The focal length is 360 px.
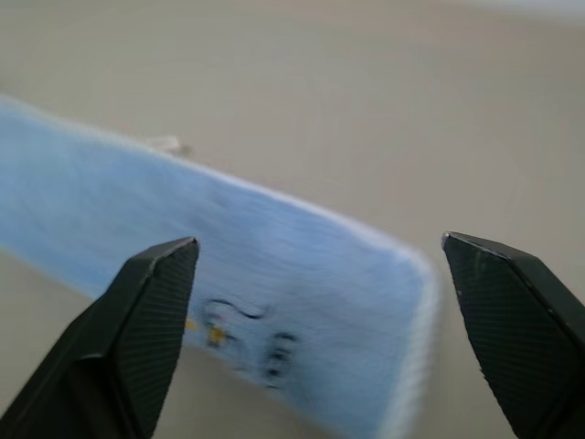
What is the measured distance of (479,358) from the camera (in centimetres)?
8.3

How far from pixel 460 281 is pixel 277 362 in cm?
9.0

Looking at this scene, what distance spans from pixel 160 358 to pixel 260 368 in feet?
0.284

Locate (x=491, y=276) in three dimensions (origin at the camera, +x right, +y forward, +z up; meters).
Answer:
(0.045, 0.079, -0.013)

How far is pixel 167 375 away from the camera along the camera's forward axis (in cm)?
7.8

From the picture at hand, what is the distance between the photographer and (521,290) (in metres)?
0.069

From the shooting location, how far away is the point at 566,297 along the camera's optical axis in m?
0.065

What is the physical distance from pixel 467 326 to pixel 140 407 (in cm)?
7.6

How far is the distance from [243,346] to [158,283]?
95 mm

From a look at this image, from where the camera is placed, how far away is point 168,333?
0.259 feet

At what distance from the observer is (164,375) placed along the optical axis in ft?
0.250

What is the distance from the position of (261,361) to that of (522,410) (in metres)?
0.105

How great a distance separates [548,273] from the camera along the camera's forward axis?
2.77 inches

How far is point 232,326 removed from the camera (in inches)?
6.45

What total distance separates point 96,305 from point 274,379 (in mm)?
104

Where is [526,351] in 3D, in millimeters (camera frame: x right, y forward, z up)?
(45, 67, -25)

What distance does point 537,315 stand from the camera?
0.064 metres

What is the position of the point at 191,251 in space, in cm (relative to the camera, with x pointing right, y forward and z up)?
(-2.7, 10.1, -0.9)
